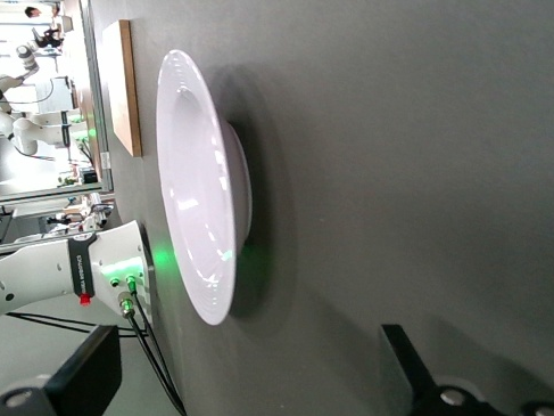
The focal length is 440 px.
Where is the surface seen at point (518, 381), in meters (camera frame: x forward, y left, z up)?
(0.142, -0.076, -0.055)

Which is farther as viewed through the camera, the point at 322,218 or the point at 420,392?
the point at 322,218

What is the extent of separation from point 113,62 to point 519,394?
88.5 centimetres

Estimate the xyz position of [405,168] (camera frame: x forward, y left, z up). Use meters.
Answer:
(0.171, -0.050, 0.016)

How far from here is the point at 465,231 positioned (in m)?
0.15

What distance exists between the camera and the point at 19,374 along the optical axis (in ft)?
2.85

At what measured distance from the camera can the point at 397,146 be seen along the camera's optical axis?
17.3 centimetres

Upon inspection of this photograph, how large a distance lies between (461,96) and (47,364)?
3.221 ft

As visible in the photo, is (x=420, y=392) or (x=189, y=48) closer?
(x=420, y=392)

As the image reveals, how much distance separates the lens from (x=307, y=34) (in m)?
0.22

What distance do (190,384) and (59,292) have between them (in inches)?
14.19

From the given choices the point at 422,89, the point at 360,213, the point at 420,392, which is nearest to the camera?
the point at 420,392

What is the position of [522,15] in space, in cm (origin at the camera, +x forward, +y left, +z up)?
(11.8, -6.7, 5.3)

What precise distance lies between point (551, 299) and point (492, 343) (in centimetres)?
3.0

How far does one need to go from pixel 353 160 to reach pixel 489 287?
0.08 meters

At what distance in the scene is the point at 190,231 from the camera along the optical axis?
41.8 centimetres

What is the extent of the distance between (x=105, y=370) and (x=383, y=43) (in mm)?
153

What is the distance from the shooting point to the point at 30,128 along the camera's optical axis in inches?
96.80

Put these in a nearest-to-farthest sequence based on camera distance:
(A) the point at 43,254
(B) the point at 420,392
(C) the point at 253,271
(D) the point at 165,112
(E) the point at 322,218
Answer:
(B) the point at 420,392 → (E) the point at 322,218 → (C) the point at 253,271 → (D) the point at 165,112 → (A) the point at 43,254

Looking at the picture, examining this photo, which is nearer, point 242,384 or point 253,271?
point 253,271

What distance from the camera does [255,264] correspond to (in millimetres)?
339

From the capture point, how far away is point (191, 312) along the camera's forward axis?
0.59 meters

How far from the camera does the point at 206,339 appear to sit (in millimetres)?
528
